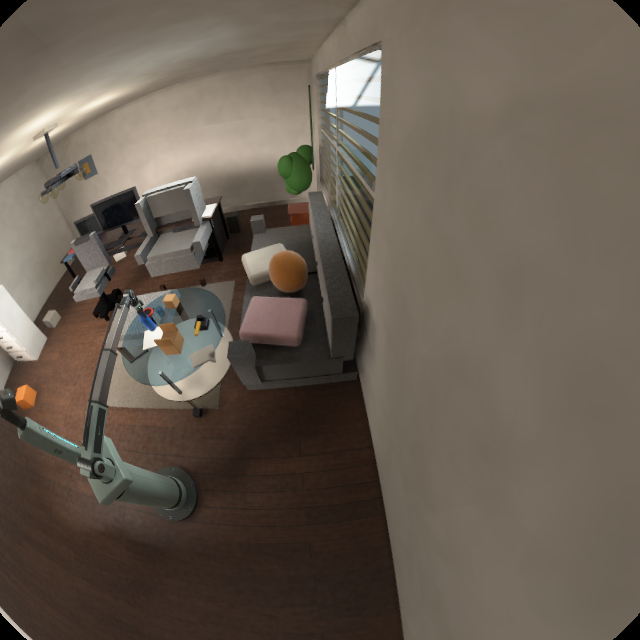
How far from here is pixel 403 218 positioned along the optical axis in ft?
3.037

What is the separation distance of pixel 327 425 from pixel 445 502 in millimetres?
1401

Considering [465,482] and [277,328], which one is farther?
[277,328]

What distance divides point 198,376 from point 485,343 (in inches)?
78.55

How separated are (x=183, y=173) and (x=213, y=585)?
18.782ft

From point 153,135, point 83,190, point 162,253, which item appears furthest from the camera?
point 83,190

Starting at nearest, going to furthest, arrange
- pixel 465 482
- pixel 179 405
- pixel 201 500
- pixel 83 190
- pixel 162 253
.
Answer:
pixel 465 482 → pixel 201 500 → pixel 179 405 → pixel 162 253 → pixel 83 190

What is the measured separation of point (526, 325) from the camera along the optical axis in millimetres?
386

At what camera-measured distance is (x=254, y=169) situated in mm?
4090

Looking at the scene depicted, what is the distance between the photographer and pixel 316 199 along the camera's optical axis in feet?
8.957

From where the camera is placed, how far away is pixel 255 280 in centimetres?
242.0

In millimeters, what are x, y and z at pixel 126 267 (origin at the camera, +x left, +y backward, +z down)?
(3400, -3660, -923)

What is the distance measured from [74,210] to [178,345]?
5657 mm

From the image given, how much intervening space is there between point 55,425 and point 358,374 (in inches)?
144.70

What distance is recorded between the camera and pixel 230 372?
2360mm

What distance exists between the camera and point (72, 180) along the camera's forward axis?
315.4 centimetres

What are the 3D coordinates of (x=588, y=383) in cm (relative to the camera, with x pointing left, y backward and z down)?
(-40.4, -23.6, 9.6)

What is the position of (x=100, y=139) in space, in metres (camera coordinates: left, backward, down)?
(4.119, -2.807, -3.387)

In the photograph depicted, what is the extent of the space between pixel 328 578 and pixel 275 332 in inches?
76.13

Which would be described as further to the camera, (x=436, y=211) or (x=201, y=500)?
(x=201, y=500)

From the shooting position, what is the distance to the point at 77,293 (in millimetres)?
2439

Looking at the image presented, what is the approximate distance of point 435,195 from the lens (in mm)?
655

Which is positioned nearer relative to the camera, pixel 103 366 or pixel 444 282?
pixel 444 282
